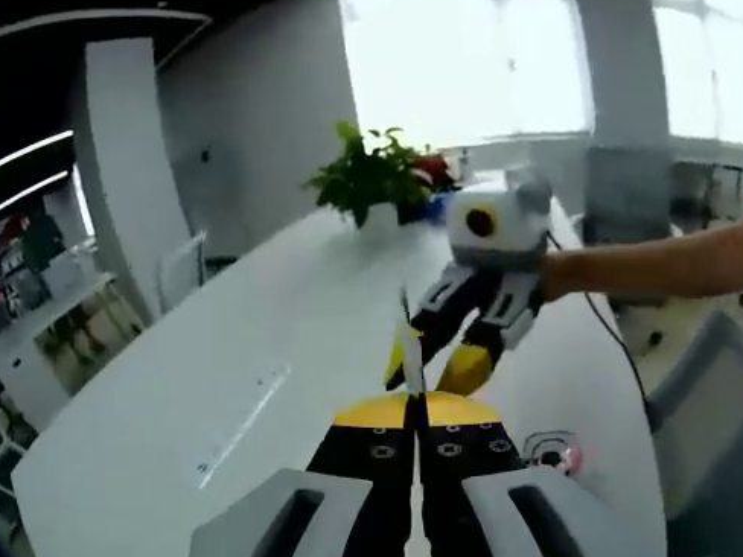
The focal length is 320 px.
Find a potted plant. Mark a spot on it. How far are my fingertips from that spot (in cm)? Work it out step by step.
Where the fingertips would meet: at (398, 378), depth ≈ 12.4 cm
Potted plant: at (370, 175), depth ≈ 94.3 cm
Forward = object depth - fingertip depth = 94.3 - 12.4 = 81.9 cm
Right of the fingertips ≈ -10.0 cm
Down from the fingertips ≈ -28.4 cm
Straight-line distance = sqrt(forward^2 + right^2 + down^2) = sqrt(81.9^2 + (-10.0)^2 + (-28.4)^2) = 87.3 cm
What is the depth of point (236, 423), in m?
0.413
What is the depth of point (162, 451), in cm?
34.3
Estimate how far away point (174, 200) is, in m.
2.150
